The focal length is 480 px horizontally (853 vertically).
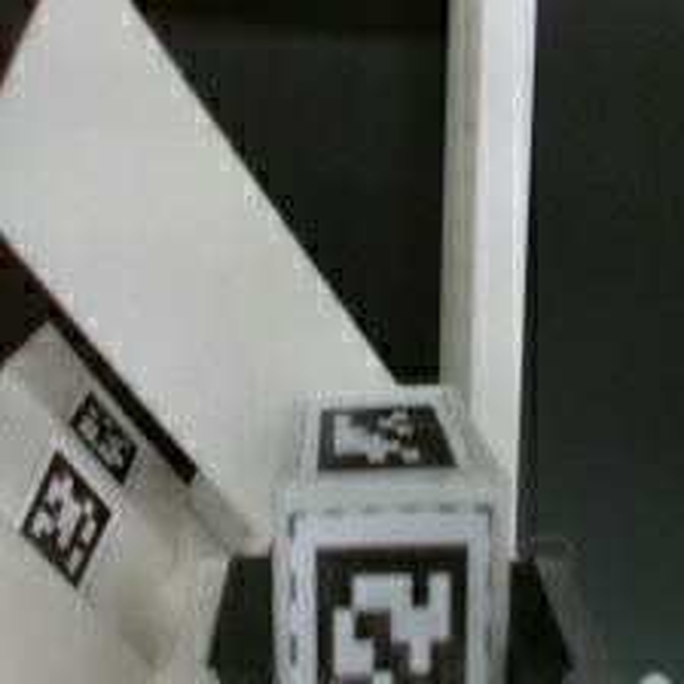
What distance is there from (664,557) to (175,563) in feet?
0.756

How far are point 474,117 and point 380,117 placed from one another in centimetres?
3.9

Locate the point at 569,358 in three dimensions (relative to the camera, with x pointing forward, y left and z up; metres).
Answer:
(0.219, -0.101, -0.006)

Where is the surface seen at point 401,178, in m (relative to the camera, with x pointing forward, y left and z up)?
(0.195, -0.022, 0.036)

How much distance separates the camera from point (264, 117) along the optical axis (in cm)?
18.2

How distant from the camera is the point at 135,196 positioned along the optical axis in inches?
3.33

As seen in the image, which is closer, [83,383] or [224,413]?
[224,413]

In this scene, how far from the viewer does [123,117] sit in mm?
83

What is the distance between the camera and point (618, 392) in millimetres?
226

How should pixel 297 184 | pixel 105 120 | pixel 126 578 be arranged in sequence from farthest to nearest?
pixel 297 184 > pixel 126 578 > pixel 105 120

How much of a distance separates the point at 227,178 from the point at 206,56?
102mm

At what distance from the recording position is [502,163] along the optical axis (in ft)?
0.556

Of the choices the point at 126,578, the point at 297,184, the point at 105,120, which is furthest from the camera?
the point at 297,184

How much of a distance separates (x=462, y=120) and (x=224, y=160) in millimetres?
115

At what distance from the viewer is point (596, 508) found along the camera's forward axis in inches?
9.06

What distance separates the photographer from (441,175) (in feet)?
0.650

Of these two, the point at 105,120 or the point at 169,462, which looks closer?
the point at 105,120

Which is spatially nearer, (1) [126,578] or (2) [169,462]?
(1) [126,578]

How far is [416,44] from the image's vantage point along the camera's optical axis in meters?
0.191

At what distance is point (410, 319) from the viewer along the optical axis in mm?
202

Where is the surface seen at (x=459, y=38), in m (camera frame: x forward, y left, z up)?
(0.178, -0.041, 0.062)

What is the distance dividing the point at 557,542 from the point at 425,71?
0.136 m
